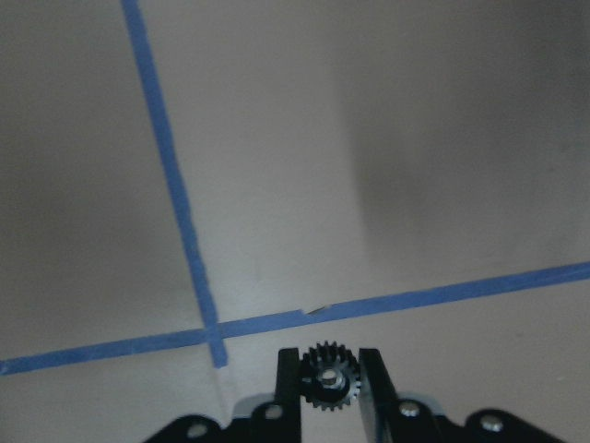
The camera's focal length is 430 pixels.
the small black toothed bearing gear at column 329, row 378 observed depth (cm) ... 14.4
the spot at pixel column 100, row 180 z-depth (cm) ... 24.2
camera proximity the spot at pixel column 530, row 16 vs the spot at pixel column 243, row 412 ... spot at pixel column 243, row 412
the spot at pixel column 405, row 105 camera range (cm) ... 22.4
the spot at pixel column 301, row 36 range from camera (cm) ... 22.2
